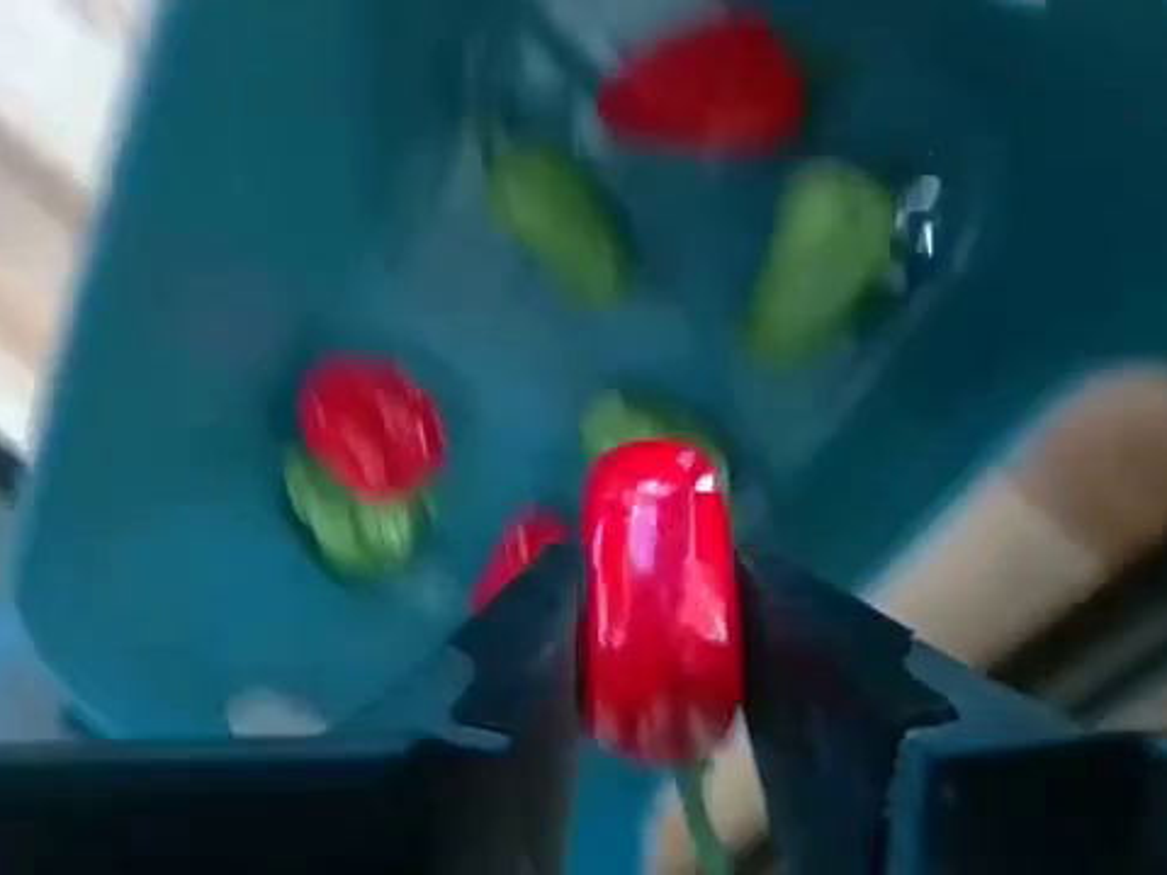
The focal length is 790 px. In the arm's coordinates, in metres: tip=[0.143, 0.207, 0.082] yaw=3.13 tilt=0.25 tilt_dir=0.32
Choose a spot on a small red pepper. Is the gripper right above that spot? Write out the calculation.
Small red pepper: pixel (657, 584)
Where the gripper would land: (670, 574)
Error right in the picture: about 0.001 m
Error up in the picture: about 0.009 m
Picture right, in the arm's axes = (cos(yaw), sin(yaw)) = (cos(3.13), sin(3.13)) = (-1.000, 0.012)
Picture up, in the arm's axes = (-sin(yaw), cos(yaw)) = (-0.012, -1.000)
Move = error right * picture right + error up * picture up = 0.001 * (-1.000, 0.012) + 0.009 * (-0.012, -1.000) = (-0.001, -0.009) m
Target = tip + move = (0.143, 0.207) + (-0.001, -0.009) = (0.142, 0.198) m
Distance to move = sqrt((-0.001)^2 + (-0.009)^2) = 0.009 m
Lined up (within 0.02 m)? 0.009 < 0.02, so yes
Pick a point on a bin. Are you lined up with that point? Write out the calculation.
Bin: pixel (239, 290)
Where the gripper would land: (670, 574)
Error right in the picture: about -0.098 m
Error up in the picture: about 0.021 m
Picture right, in the arm's axes = (cos(yaw), sin(yaw)) = (cos(3.13), sin(3.13)) = (-1.000, 0.012)
Picture up, in the arm's axes = (-sin(yaw), cos(yaw)) = (-0.012, -1.000)
Move = error right * picture right + error up * picture up = -0.098 * (-1.000, 0.012) + 0.021 * (-0.012, -1.000) = (0.098, -0.022) m
Target = tip + move = (0.143, 0.207) + (0.098, -0.022) = (0.241, 0.185) m
Distance to move = sqrt(0.098^2 + (-0.022)^2) = 0.100 m
Lined up (within 0.02 m)? 0.100 >= 0.02, so no
